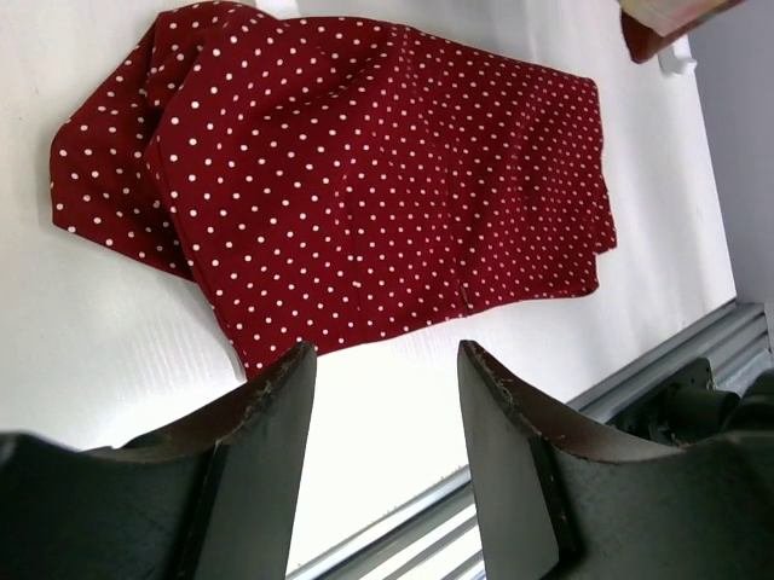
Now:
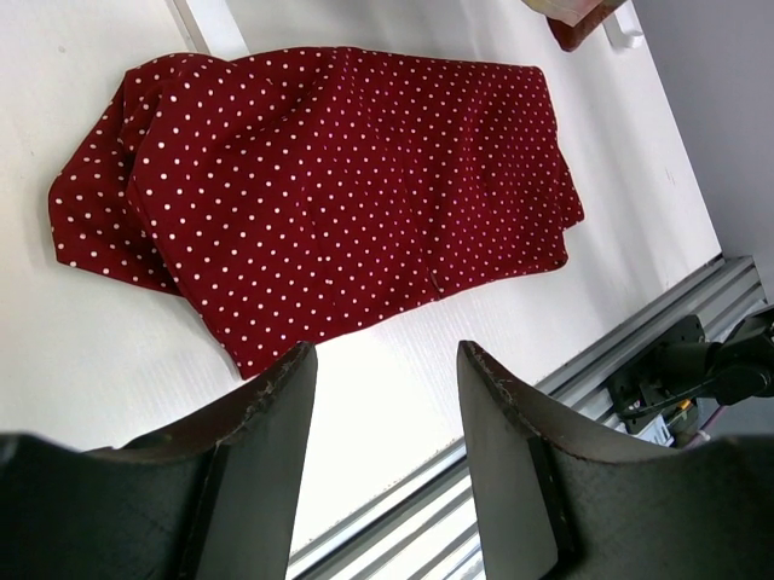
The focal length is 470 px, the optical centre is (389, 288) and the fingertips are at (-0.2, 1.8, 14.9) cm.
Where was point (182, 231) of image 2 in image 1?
[204, 208]
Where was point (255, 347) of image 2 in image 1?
[268, 348]
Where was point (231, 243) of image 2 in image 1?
[258, 229]
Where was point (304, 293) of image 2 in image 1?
[328, 293]
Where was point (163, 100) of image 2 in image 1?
[204, 53]
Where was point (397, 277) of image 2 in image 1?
[427, 287]
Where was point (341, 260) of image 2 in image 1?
[373, 262]
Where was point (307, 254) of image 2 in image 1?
[338, 251]
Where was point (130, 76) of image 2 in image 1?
[163, 19]
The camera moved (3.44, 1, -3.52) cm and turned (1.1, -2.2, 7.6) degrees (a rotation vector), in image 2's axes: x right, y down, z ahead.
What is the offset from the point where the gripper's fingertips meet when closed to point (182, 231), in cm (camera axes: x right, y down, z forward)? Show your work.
Match in image 1: (204, 208)
Lens distortion: small
With the camera's turn undone = (204, 208) rotated by (-1.1, 2.2, -7.6) degrees = (217, 242)
Shift in x = 217 - 182 = 35 px
Pixels from centre = 217 - 389 = -172 px
Depth = (focal length × move right - pixels from centre × move ahead) / shift = (470 × 3.44 - (-172) × (-3.52)) / 35 = (1616.8 - 605.44) / 35 = 1011.36 / 35 = 28.9 cm
Right of the camera = (x - centre x) × depth / focal length = (182 - 389) × 28.9 / 470 = -12.7 cm
Down from the camera = (y - centre y) × depth / focal length = (231 - 288) × 28.9 / 470 = -3.5 cm
From the fingertips = (right, down, depth) - fingertips = (-12.7, -3.5, 28.9) - (-0.2, 1.8, 14.9) = (-12.5, -5.3, 14.0) cm
Would the fingertips close on that exact spot? no
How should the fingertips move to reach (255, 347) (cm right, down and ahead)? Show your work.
Match in image 1: (268, 348)
Lens distortion: small
With the camera's turn undone = (268, 348) rotated by (-1.1, 2.2, -7.6) degrees = (296, 371)
Shift in x = 296 - 255 = 41 px
Pixels from centre = 296 - 389 = -93 px
Depth = (focal length × move right - pixels from centre × move ahead) / shift = (470 × 3.44 - (-93) × (-3.52)) / 41 = (1616.8 - 327.36) / 41 = 1289.44 / 41 = 31.4 cm
Right of the camera = (x - centre x) × depth / focal length = (255 - 389) × 31.4 / 470 = -9.0 cm
Down from the camera = (y - centre y) × depth / focal length = (347 - 288) × 31.4 / 470 = 3.9 cm
From the fingertips = (right, down, depth) - fingertips = (-9.0, 3.9, 31.4) - (-0.2, 1.8, 14.9) = (-8.8, 2.1, 16.5) cm
Would the fingertips close on that exact spot? no
